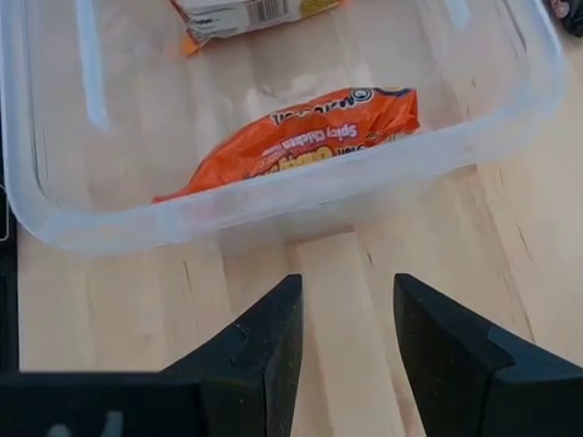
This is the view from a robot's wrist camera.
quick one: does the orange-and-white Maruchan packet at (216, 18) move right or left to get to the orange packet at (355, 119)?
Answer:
right
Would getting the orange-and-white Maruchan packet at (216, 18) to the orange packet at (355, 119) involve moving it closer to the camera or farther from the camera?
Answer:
closer
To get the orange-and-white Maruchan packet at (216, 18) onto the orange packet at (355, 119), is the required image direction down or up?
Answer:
down
